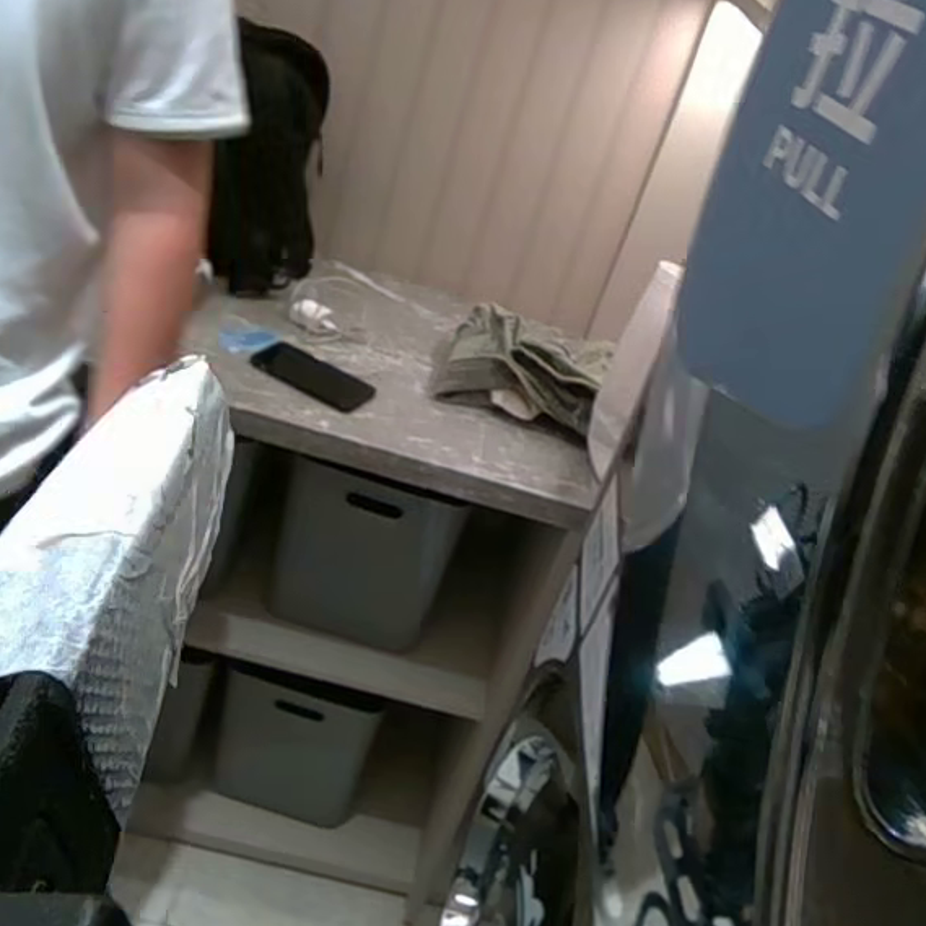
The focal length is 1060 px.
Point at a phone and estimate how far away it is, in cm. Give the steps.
Pixel: (280, 360)
Edge pixels: (261, 349), (365, 403)
Span in pixels = √((365 - 261)² + (403 - 349)²) = 117 px
Actual span ≈ 15.5 cm
Distance = focal length × actual span / span in pixels = 1060 × 15.5 / 117 = 140.4 cm
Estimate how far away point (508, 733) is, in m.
1.297
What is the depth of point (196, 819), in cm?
168.7
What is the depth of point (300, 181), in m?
1.447
